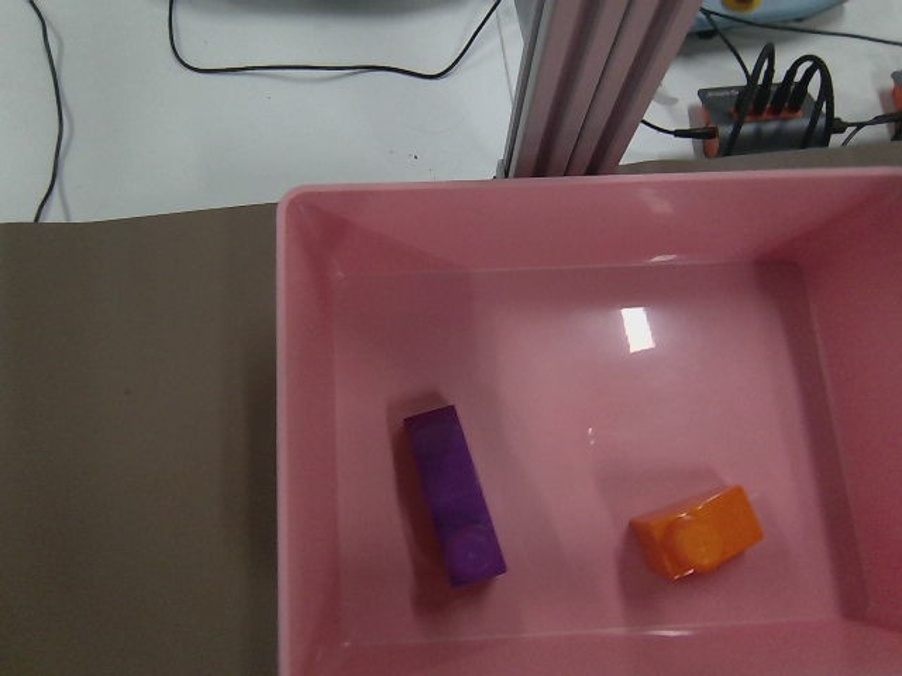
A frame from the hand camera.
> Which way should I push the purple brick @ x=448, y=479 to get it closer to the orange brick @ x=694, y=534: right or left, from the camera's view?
right
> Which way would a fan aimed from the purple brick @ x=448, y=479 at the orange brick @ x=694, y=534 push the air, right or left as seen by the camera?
right
